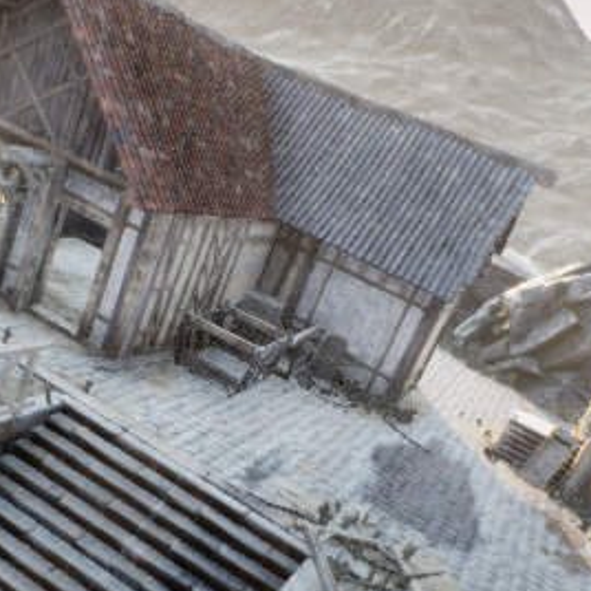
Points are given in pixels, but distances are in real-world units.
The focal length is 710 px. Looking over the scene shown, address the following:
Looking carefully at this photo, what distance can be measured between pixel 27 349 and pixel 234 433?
4.07 meters

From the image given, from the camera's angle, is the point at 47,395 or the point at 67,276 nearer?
the point at 47,395

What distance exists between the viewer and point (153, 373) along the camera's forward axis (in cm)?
1285

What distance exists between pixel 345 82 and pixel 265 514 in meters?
77.4

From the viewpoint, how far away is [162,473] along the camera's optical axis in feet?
32.5

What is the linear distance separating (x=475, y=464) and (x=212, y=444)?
6.72 meters

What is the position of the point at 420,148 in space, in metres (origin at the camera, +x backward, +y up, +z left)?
(-16.87, 3.24, -2.82)

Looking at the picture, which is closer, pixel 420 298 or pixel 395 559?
pixel 395 559

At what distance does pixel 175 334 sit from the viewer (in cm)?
1428

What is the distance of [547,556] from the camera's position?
1220 centimetres

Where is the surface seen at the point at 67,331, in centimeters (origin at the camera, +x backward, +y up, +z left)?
(-1283, -73, 422)

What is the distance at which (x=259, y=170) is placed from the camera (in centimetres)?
1600

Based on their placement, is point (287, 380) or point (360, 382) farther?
point (360, 382)

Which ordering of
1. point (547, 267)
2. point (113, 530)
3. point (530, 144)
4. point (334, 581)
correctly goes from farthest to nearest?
1. point (530, 144)
2. point (547, 267)
3. point (113, 530)
4. point (334, 581)

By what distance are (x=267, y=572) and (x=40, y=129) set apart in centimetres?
840

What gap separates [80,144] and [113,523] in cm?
640

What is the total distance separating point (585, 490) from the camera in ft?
49.6

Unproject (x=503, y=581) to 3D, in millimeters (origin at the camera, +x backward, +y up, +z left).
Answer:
(-10718, -4500, -3249)

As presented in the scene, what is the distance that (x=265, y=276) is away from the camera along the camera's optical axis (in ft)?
56.4

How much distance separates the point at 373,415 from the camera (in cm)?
1550

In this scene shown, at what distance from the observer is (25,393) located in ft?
31.1

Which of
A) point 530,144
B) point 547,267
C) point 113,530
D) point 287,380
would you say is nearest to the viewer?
point 113,530

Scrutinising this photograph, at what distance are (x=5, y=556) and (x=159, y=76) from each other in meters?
8.61
